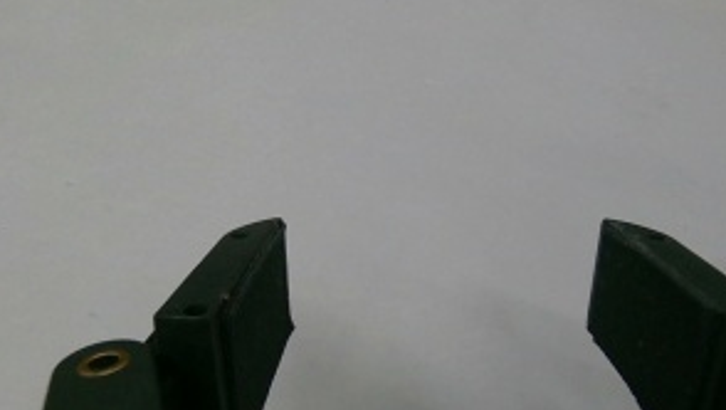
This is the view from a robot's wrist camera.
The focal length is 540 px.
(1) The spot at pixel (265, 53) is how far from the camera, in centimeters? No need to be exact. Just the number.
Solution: 26
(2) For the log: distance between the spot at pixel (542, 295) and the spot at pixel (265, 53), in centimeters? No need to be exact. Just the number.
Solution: 17
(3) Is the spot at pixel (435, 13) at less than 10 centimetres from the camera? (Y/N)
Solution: N
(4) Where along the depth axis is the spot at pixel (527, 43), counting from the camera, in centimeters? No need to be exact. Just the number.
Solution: 26
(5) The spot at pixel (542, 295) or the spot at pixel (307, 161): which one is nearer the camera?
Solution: spot at pixel (542, 295)
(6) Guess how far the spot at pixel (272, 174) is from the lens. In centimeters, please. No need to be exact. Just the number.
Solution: 19
